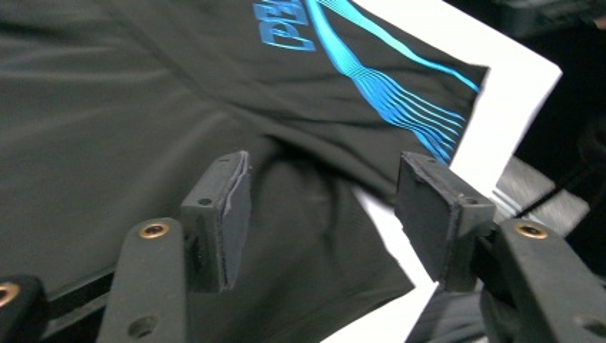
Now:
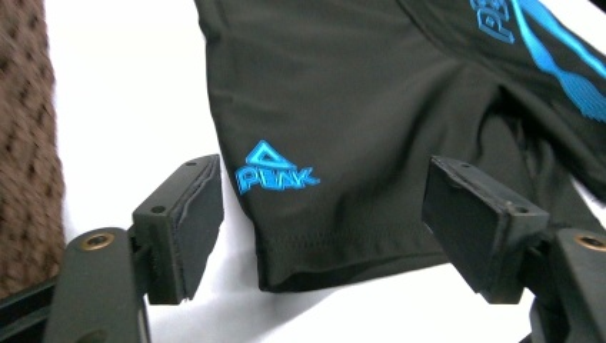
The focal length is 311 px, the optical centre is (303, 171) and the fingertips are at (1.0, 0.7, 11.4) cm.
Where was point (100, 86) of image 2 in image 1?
out of view
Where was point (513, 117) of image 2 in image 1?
[302, 160]
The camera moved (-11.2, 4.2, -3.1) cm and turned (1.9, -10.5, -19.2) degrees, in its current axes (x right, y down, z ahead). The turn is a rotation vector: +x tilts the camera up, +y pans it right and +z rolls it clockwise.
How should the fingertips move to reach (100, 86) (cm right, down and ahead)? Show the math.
In image 1: out of view, so can't triangulate
Depth ≈ 15.1 cm
Right of the camera = (x - centre x) · depth / focal length = (100 - 303) · 15.1 / 311 = -9.9 cm
Down from the camera = (y - centre y) · depth / focal length = (86 - 171) · 15.1 / 311 = -4.1 cm
From the fingertips = (right, down, depth) - fingertips = (-9.9, -4.1, 15.1) - (1.0, 0.7, 11.4) = (-10.9, -4.8, 3.7) cm
Would closing now pinch that exact spot? no
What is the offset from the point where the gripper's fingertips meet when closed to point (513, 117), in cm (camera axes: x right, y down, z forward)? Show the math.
In image 1: (302, 160)
Lens distortion: small
With the camera's turn undone = (302, 160) rotated by (-1.9, 10.5, 19.2) degrees = (361, 180)
Parallax in x = 361 - 513 = -152 px
Pixels from centre = 361 - 303 = 58 px
Depth = (focal length · move right - pixels from centre · move ahead) / parallax = (311 · (-11.2) - 58 · (-3.1)) / (-152) = (-3483.2 - (-179.8)) / (-152) = -3303.4 / (-152) = 21.7 cm
Right of the camera ≈ 14.8 cm
Down from the camera ≈ -3.8 cm
From the fingertips = (right, down, depth) - fingertips = (14.8, -3.8, 21.7) - (1.0, 0.7, 11.4) = (13.8, -4.5, 10.3) cm
Would closing now pinch that exact spot? no
